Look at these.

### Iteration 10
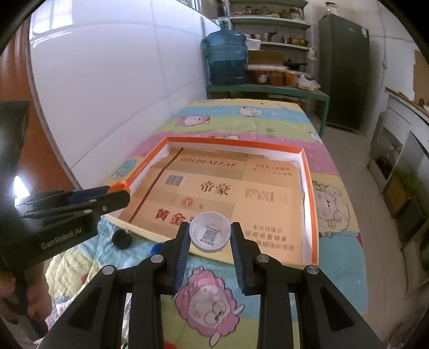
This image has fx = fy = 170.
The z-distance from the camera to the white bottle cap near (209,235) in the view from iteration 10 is 12.0 centimeters.

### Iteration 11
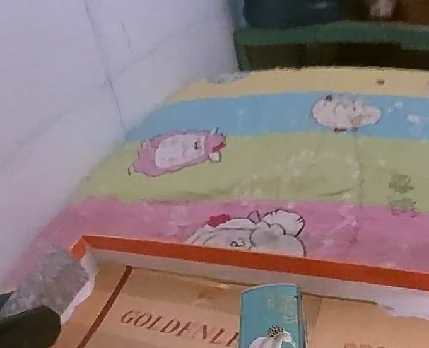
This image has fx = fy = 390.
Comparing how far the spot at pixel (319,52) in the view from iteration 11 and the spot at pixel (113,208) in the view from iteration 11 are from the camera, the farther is the spot at pixel (319,52) in the view from iteration 11.

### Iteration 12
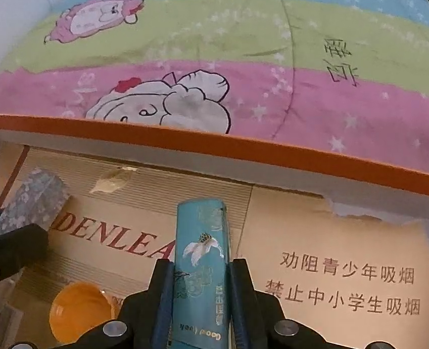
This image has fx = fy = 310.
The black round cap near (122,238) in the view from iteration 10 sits 20.5 centimeters from the camera.
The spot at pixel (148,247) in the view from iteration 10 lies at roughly 20.3 centimeters from the camera.
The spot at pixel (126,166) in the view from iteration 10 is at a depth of 35.5 centimeters.
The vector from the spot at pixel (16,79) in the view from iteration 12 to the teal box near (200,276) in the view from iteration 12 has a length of 25.6 centimeters.
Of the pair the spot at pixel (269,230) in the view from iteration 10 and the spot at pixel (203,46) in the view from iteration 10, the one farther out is the spot at pixel (203,46) in the view from iteration 10.
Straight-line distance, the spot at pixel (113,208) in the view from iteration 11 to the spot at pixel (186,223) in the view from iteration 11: 9.3 centimeters.
